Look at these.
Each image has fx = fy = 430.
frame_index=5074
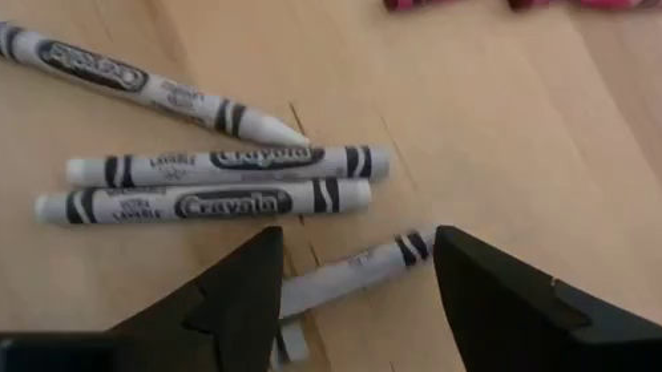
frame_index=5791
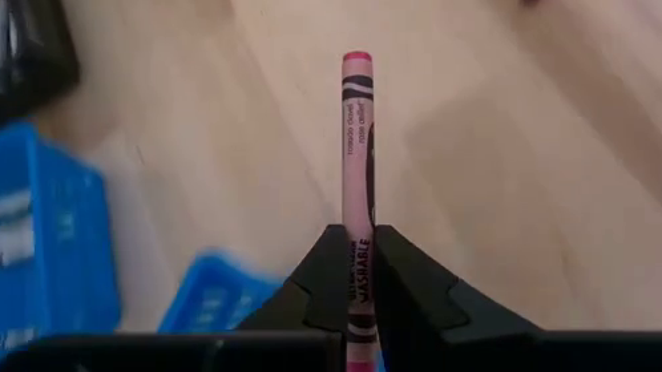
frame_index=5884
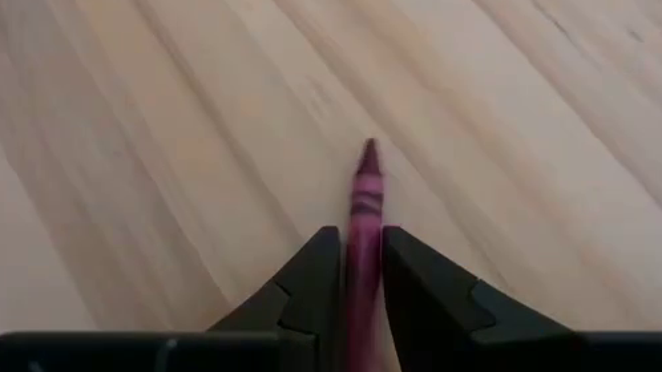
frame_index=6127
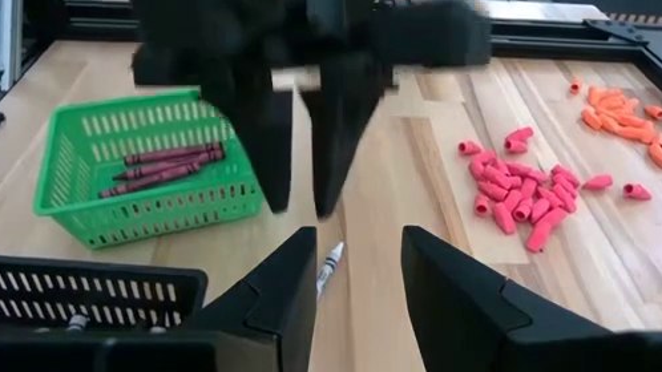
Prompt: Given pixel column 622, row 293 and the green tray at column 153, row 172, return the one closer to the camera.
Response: pixel column 622, row 293

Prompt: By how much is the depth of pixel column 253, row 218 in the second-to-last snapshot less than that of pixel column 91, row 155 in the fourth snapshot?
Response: 9 inches

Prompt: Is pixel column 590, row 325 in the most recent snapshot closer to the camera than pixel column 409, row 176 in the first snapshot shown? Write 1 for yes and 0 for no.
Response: 1

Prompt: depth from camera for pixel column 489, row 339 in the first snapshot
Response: 3 inches

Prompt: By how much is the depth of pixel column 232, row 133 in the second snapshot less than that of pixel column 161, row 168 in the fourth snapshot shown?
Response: 5 inches

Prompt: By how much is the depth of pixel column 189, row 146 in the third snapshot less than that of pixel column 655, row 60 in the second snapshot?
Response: 2 inches

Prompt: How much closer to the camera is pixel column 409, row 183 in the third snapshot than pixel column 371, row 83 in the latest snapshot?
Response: 3 inches

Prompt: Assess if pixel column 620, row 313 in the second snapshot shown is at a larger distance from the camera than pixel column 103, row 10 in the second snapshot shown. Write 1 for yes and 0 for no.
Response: 0

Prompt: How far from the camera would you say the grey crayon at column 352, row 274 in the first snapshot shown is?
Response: 4 inches

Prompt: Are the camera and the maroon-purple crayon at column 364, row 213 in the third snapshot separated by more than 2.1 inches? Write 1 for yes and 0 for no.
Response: 1

